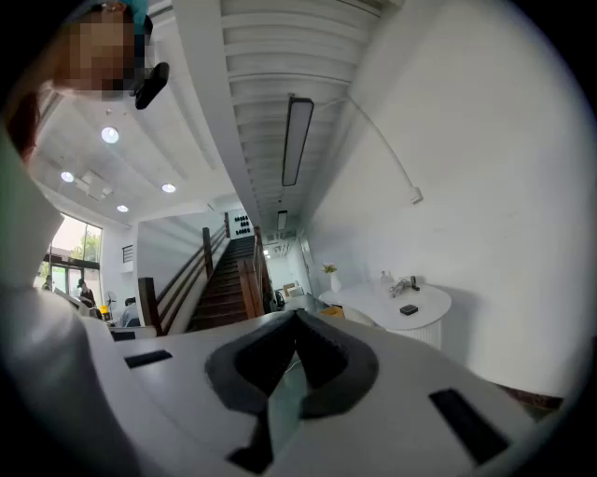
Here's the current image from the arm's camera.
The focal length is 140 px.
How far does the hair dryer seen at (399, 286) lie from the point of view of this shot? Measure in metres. 0.772
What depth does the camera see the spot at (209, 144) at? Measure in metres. 4.020
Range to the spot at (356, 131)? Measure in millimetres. 1085
